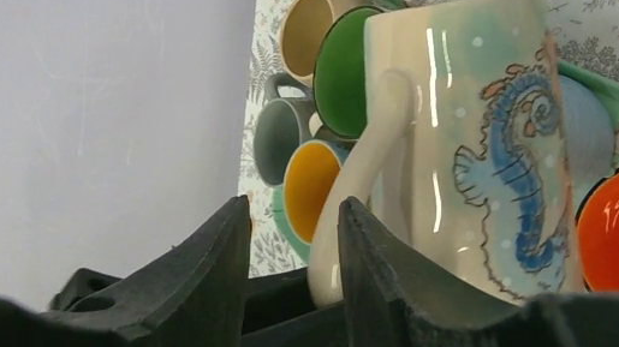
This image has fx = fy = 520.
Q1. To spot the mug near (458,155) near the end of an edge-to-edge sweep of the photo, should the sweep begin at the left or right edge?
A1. left

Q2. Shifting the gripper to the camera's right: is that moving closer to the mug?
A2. yes

